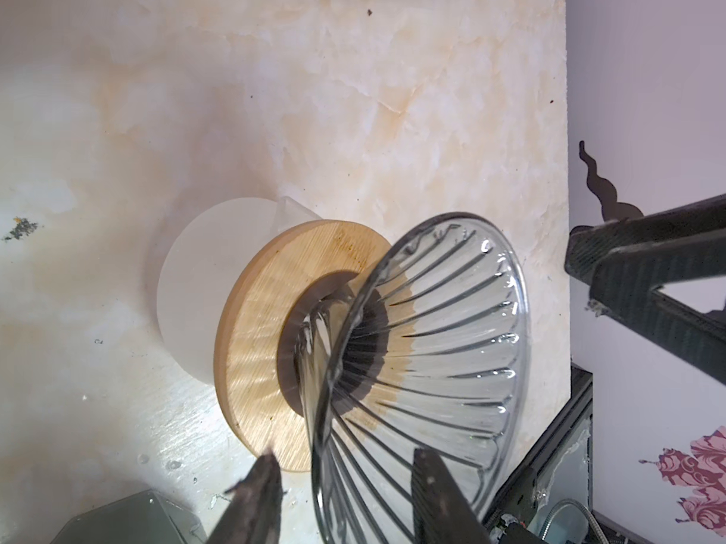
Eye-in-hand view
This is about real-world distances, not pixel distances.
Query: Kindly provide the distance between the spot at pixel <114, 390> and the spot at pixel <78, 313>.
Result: ~4cm
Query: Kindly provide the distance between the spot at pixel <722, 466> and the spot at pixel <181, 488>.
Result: ~72cm
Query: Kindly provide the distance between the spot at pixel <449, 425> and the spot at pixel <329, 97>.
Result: ~21cm
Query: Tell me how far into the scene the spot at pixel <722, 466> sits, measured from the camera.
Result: ~60cm
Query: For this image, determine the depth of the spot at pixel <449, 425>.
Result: ~17cm
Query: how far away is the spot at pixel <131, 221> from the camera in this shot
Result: ~20cm
